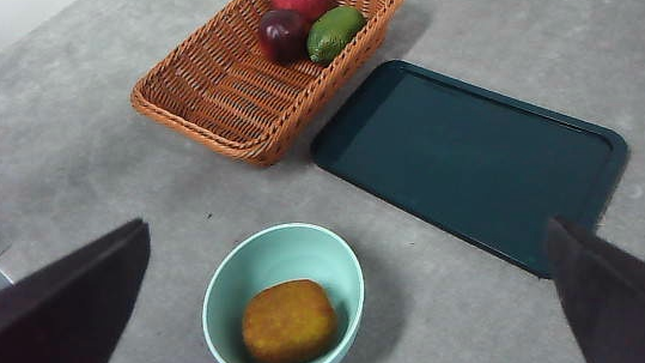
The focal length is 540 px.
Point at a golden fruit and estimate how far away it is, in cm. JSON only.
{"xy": [287, 324], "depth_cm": 39.2}
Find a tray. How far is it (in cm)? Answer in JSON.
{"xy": [469, 161], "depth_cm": 50.8}
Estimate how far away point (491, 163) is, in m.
0.502
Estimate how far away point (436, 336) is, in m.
0.411
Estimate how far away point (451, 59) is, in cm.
61.0
